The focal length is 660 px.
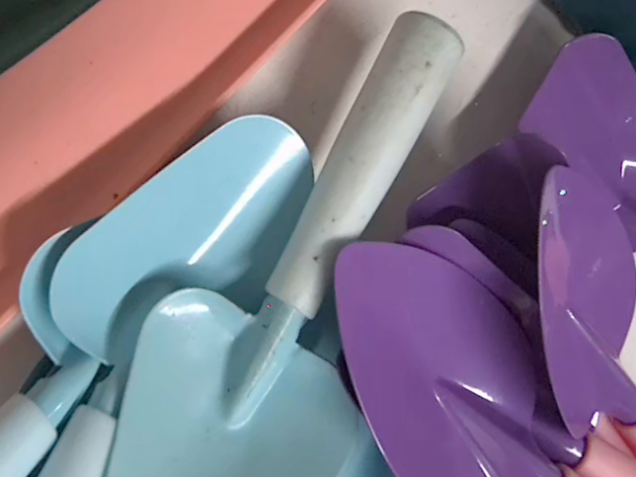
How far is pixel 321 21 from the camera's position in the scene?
247 millimetres

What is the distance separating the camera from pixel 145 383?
7.69 inches

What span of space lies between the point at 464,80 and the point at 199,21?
0.113m

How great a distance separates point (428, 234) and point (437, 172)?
0.166 ft

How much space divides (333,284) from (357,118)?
0.051 meters

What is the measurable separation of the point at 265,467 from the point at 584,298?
13.3 cm

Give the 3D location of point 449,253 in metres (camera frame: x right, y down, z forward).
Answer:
(0.043, 0.003, 0.231)

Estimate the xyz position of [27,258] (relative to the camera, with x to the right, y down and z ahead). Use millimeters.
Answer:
(-90, 5, 202)

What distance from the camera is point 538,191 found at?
0.787 feet

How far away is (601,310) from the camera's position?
269mm

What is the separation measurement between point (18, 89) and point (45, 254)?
5.2 centimetres

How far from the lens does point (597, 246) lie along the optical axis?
25.5cm

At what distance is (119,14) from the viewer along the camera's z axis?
0.696 ft

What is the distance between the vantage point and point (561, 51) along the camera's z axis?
0.271m

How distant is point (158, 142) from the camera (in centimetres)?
21.7

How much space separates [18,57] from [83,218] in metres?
0.051

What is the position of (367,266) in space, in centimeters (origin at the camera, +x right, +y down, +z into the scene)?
(1.4, 0.7, 21.2)

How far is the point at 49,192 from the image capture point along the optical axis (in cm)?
20.5
